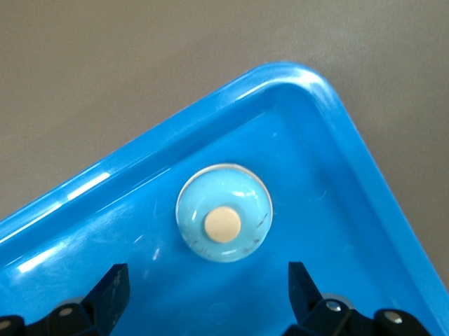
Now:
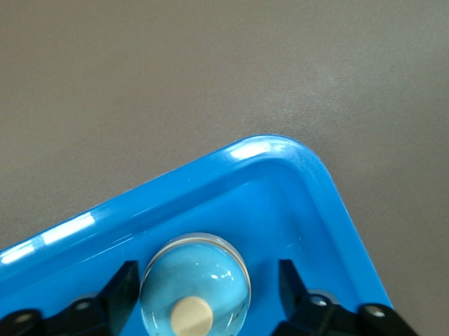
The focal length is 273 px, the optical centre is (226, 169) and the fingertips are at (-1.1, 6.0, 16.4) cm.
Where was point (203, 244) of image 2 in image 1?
[227, 169]
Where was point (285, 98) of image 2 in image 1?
[292, 30]
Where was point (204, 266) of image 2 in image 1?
[230, 185]
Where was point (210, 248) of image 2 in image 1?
[234, 171]
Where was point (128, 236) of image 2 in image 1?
[160, 171]
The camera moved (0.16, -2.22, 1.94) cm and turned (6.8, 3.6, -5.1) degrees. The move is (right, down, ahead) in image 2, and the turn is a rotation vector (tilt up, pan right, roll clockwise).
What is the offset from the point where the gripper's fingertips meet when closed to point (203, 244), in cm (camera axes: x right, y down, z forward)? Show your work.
Same point in image 1: (227, 169)
Lens distortion: small
With the camera's turn undone = (227, 169) rotated by (-6.8, -3.6, 5.1) degrees = (208, 201)
Parallax in y = 201 − 244 = -43 px
Pixels from centre = 201 − 169 = 32 px
Depth = (focal length × move down − pixels from centre × move ahead) ÷ parallax = (273 × (-2.22) − 32 × 1.94) ÷ (-43) = (-606.06 − 62.08) ÷ (-43) = -668.14 ÷ (-43) = 15.5 cm
Right of the camera = (x − centre x) × depth ÷ focal length = (203 − 226) × 15.5 ÷ 273 = -1.3 cm
Down from the camera = (y − centre y) × depth ÷ focal length = (244 − 169) × 15.5 ÷ 273 = 4.3 cm
Offset = (right, down, depth) − fingertips = (-1.3, 4.3, 15.5) − (-1.1, 6.0, 16.4) = (-0.2, -1.7, -0.9) cm
Between the fingers? maybe
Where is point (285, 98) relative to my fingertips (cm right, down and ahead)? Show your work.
Same point in image 1: (292, 30)
Lens distortion: small
With the camera's turn undone = (292, 30) rotated by (-6.8, -3.6, 5.1) degrees = (281, 75)
Parallax in y = 75 − 98 = -23 px
Pixels from centre = 75 − 169 = -94 px
Depth = (focal length × move down − pixels from centre × move ahead) ÷ parallax = (273 × (-2.22) − (-94) × 1.94) ÷ (-23) = (-606.06 − (-182.36)) ÷ (-23) = -423.7 ÷ (-23) = 18.4 cm
Right of the camera = (x − centre x) × depth ÷ focal length = (285 − 226) × 18.4 ÷ 273 = 4.0 cm
Down from the camera = (y − centre y) × depth ÷ focal length = (98 − 169) × 18.4 ÷ 273 = -4.8 cm
Offset = (right, down, depth) − fingertips = (4.0, -4.8, 18.4) − (-1.1, 6.0, 16.4) = (5.1, -10.8, 2.0) cm
Between the fingers? no
